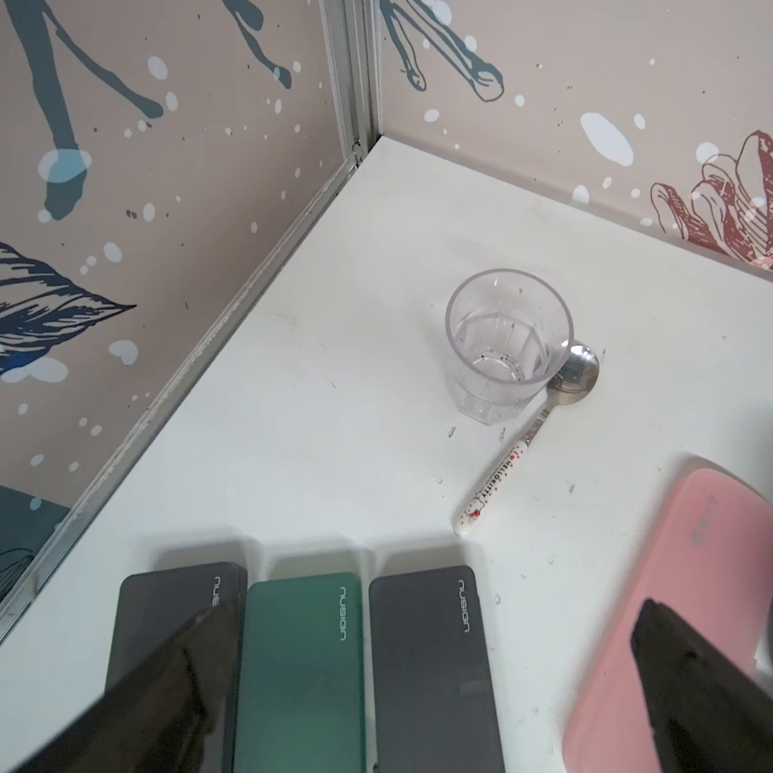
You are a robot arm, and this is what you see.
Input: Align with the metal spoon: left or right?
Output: right
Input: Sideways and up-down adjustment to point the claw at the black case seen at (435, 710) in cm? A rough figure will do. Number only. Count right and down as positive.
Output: 0, 18
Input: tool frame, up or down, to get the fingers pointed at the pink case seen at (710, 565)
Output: down
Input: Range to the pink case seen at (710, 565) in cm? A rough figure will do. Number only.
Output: 29
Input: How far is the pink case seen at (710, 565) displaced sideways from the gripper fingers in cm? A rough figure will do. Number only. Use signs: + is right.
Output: 19
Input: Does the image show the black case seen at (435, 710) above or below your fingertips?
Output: below
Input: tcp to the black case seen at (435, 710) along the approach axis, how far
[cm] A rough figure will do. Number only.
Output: 8
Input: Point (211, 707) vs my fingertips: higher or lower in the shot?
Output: lower
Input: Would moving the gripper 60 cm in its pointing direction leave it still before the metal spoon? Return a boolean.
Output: false
